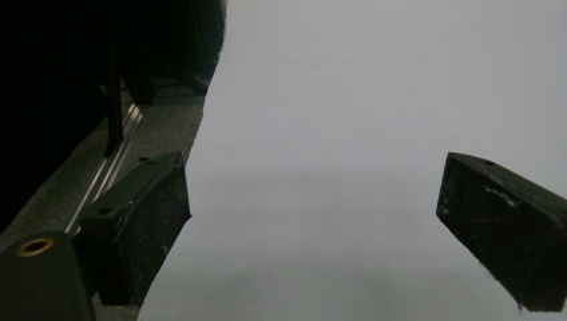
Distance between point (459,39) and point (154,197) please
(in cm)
Roughly 29.4 centimetres.
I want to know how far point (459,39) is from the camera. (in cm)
Roughly 26.1 centimetres.
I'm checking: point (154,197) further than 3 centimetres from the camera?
Yes.
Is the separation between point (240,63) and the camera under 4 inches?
No.
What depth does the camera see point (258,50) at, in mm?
Roughly 255 millimetres.
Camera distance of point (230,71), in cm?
Roughly 23.4 centimetres.
